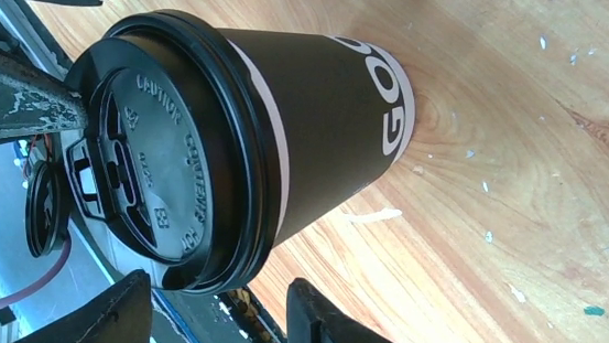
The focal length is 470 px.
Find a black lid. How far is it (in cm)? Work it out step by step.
Pixel: (161, 158)
Opposite edges: (158, 13), (178, 288)
Size in the image = sqrt((178 - 158)^2 + (288 - 13)^2) = 276 px
Real size ≈ 7.7 cm
Distance = focal length * real size / size in the image = 470 * 7.7 / 276 = 13.1 cm
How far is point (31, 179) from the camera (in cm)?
46.9
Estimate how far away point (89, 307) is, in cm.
11.1
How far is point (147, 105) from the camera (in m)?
0.127
